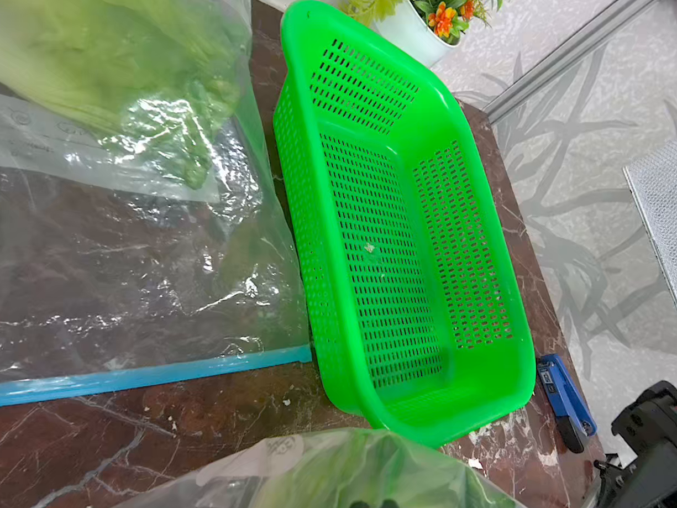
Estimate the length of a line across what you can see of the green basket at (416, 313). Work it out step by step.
Physical span ≈ 37.6 cm
Edges: (354, 20), (444, 443)
Span in the image = √((444 − 354)² + (443 − 20)²) = 432 px
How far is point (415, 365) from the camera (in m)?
0.426
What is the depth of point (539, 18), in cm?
64.5
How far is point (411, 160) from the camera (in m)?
0.510
